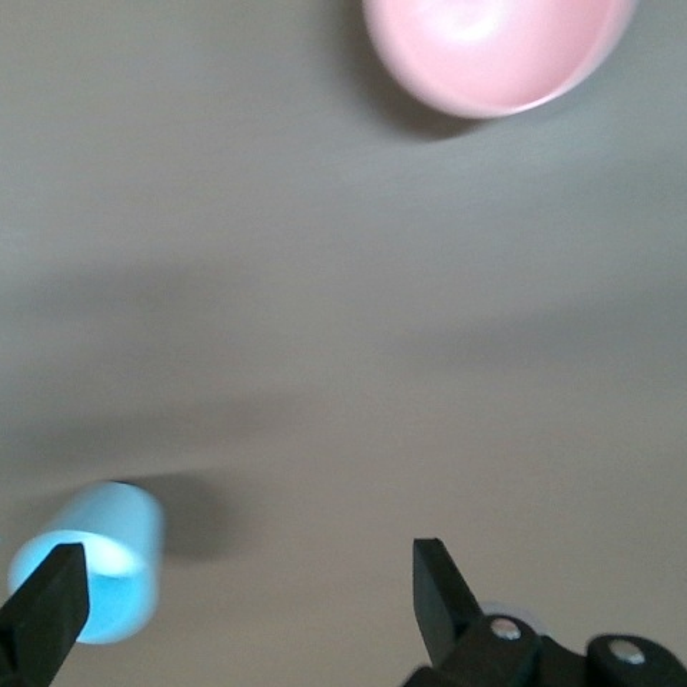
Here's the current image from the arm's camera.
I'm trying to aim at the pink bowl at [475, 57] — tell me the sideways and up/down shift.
right: 12.2 cm and up: 20.9 cm
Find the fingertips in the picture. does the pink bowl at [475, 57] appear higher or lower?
higher
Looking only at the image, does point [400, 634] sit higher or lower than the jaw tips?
lower
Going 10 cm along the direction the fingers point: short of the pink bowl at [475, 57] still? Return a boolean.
true
